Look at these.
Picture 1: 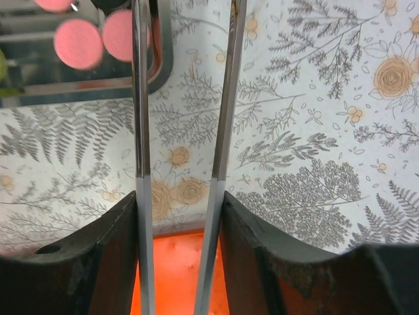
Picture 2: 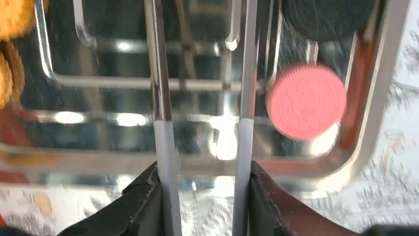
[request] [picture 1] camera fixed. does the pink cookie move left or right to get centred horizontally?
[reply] Right.
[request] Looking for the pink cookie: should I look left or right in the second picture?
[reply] Right.
